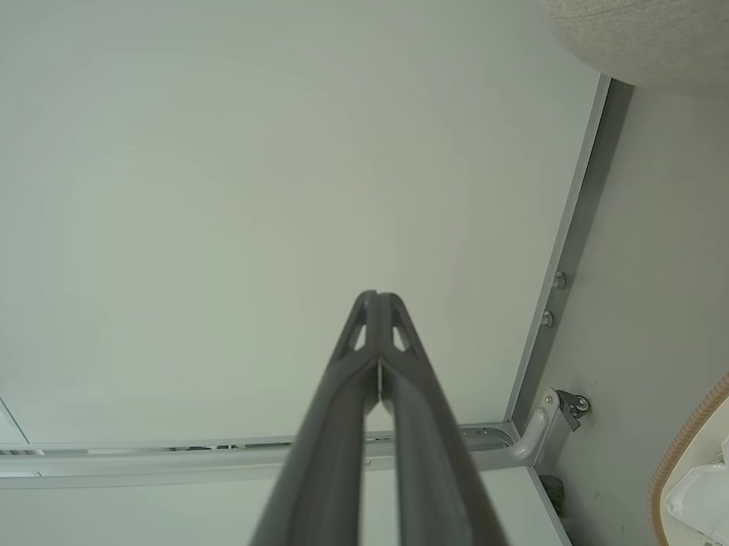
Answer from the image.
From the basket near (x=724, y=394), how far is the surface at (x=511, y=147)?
The distance is about 17 in.
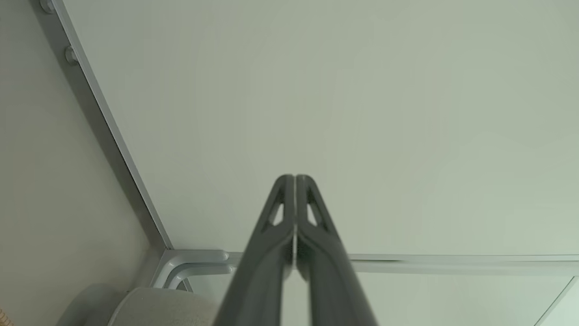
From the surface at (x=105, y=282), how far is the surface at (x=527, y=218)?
The distance is about 38 in.
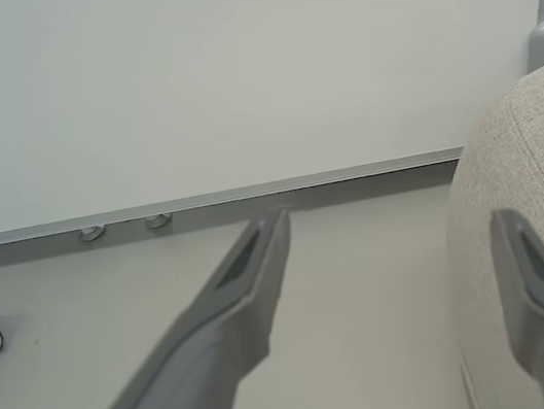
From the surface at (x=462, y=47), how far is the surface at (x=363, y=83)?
The distance is about 5 in.
